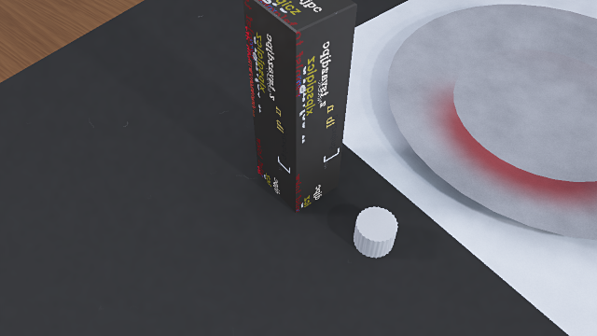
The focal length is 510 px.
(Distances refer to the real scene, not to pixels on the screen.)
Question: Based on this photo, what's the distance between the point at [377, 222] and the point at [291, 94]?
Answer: 105 millimetres.

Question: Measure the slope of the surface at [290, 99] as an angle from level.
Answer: 90 deg.

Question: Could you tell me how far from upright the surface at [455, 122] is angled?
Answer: 73 deg.

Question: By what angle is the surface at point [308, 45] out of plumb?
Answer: 0 deg.

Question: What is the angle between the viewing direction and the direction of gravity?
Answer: 39 deg.

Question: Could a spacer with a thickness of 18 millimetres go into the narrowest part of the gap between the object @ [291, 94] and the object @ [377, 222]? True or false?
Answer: True.

